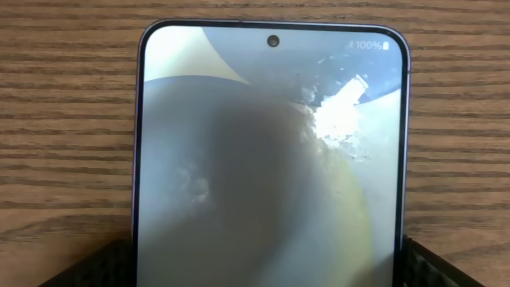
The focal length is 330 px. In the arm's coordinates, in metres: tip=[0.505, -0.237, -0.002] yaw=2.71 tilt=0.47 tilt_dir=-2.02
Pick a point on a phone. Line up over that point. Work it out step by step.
Phone: pixel (270, 164)
Where the gripper would land: (253, 259)
Gap right in the image ≈ 0.005 m
Gap up in the image ≈ 0.028 m
Image right, in the arm's axes = (cos(yaw), sin(yaw)) = (cos(2.71), sin(2.71)) = (-0.908, 0.418)
Image up, in the arm's axes = (-sin(yaw), cos(yaw)) = (-0.418, -0.908)
Move = gap right × image right + gap up × image up = 0.005 × (-0.908, 0.418) + 0.028 × (-0.418, -0.908) = (-0.016, -0.023) m
New position = tip + move = (0.505, -0.237) + (-0.016, -0.023) = (0.489, -0.260) m
Length of the move = √((-0.016)² + (-0.023)²) = 0.028 m
Lined up already (within 0.02 m)? 0.028 ≥ 0.02, so no
